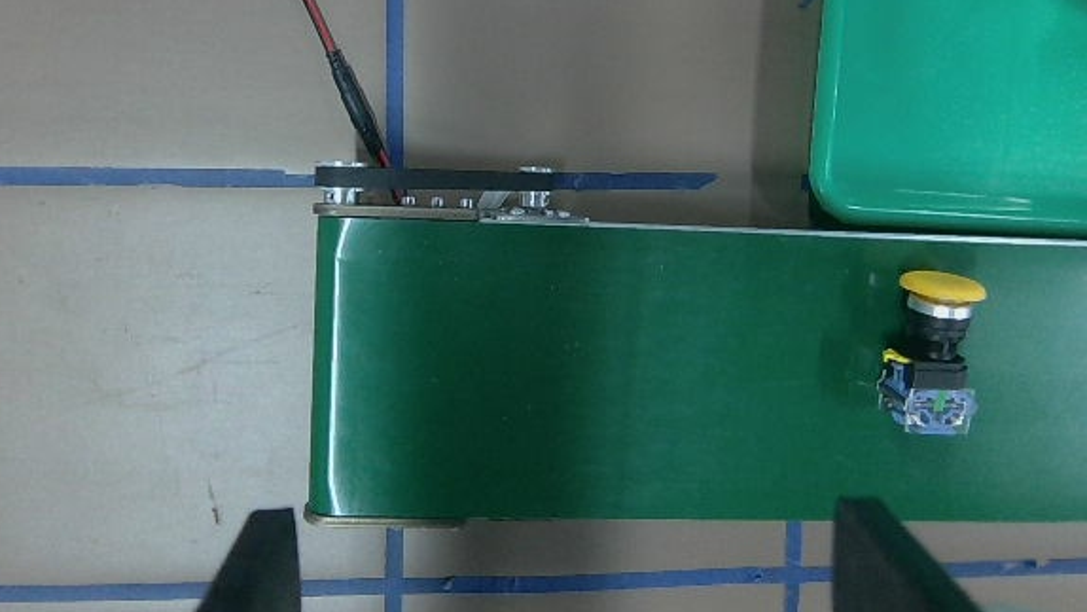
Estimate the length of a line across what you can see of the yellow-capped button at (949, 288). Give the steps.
Actual size ≈ 4.2 cm
Edges: (900, 279), (985, 296)
Size in pixels = sqrt((985 - 900)^2 + (296 - 279)^2) = 87 px
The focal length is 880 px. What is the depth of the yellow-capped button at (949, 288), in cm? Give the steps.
Depth = focal length * actual size / size in pixels = 880 * 4.2 / 87 = 42.5 cm
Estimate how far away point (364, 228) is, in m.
0.427
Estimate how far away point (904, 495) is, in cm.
45.4
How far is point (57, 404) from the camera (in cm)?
49.4
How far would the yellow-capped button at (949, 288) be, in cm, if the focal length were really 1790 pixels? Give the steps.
Depth = focal length * actual size / size in pixels = 1790 * 4.2 / 87 = 86.4 cm
